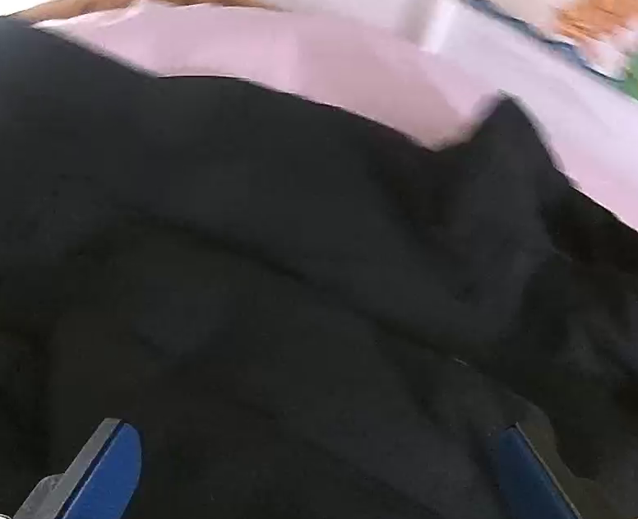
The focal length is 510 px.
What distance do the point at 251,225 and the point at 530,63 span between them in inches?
14.94

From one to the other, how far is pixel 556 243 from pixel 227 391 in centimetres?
23.7

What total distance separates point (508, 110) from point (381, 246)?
0.13 m

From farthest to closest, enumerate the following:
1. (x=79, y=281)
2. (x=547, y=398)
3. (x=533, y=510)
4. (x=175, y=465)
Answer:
(x=547, y=398) → (x=79, y=281) → (x=175, y=465) → (x=533, y=510)

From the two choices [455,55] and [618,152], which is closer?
[618,152]

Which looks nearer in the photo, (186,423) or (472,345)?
(186,423)

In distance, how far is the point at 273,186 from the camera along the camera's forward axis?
0.29m

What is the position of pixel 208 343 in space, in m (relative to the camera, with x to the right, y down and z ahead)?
(-0.050, 0.038, 0.226)

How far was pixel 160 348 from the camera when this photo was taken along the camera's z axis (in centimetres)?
21.9

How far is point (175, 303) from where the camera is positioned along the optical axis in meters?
0.23

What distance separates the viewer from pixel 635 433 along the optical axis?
0.25 m

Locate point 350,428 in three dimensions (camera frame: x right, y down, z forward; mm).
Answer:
(14, 76, 221)

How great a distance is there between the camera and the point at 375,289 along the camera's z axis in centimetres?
27.0

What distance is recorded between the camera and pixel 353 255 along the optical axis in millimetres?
278

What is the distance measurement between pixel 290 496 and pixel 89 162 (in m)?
0.20

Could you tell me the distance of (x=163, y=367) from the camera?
214 mm

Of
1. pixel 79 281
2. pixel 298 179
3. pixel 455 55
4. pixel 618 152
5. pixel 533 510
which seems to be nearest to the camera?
pixel 533 510

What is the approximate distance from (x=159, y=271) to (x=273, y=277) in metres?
0.06

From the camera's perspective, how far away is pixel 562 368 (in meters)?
0.27

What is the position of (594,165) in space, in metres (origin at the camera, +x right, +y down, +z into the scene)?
(0.271, -0.095, 0.447)

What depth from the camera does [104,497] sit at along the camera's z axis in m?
0.09

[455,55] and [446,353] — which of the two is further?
[455,55]

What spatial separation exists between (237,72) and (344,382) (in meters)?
0.26
